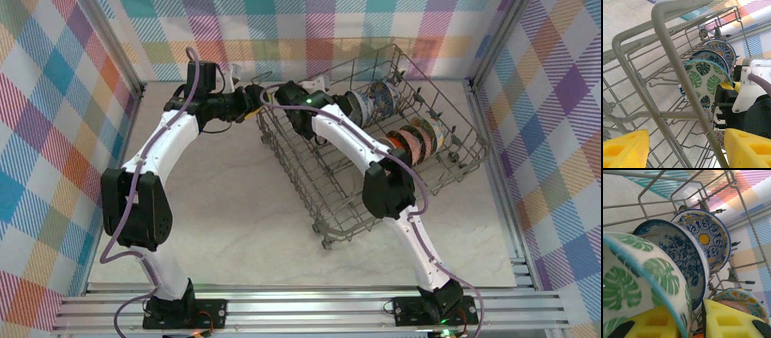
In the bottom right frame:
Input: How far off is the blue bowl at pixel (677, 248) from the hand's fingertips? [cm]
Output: 11.3
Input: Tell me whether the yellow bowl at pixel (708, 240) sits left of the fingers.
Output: no
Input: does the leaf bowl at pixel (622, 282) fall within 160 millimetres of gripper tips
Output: yes
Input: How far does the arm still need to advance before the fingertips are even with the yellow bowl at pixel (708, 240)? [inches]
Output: 7.6
